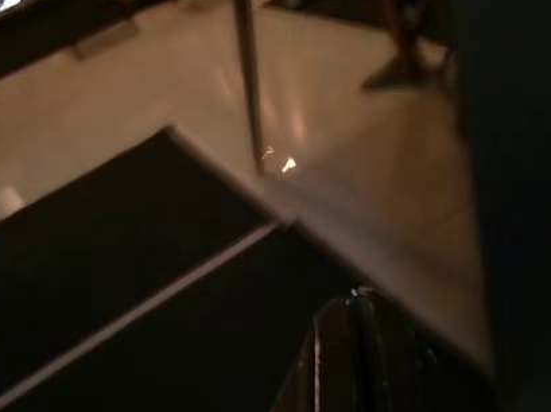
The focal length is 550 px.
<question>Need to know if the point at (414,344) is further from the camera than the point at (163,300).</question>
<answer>Nope.</answer>
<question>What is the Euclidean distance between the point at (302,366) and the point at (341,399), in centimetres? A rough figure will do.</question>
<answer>1 centimetre.</answer>
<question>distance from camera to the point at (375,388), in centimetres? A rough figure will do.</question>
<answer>8 centimetres.</answer>
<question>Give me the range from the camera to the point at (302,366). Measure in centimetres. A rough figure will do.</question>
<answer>9 centimetres.</answer>
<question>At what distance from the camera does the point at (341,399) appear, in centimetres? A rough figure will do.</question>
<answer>8 centimetres.</answer>
